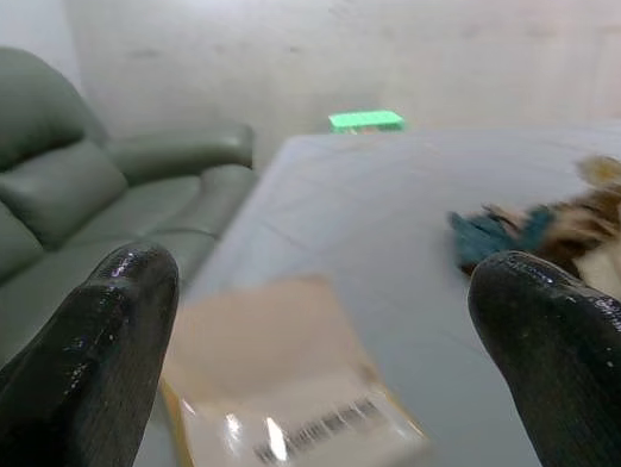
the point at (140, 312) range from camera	0.079 m.
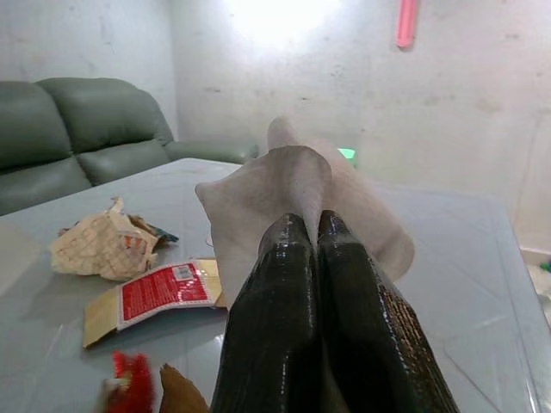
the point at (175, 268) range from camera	0.383 m.
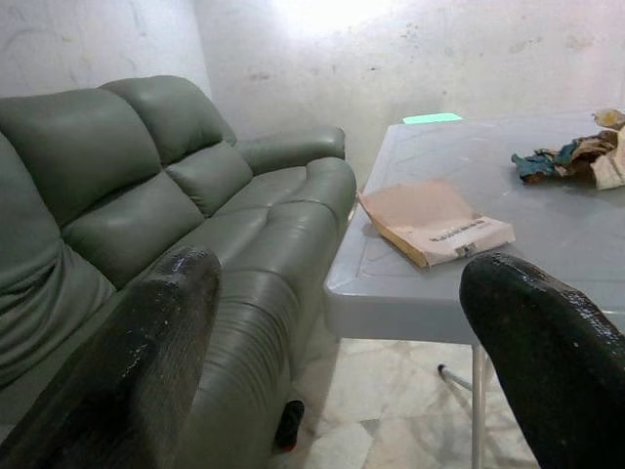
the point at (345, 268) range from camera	0.372 m.
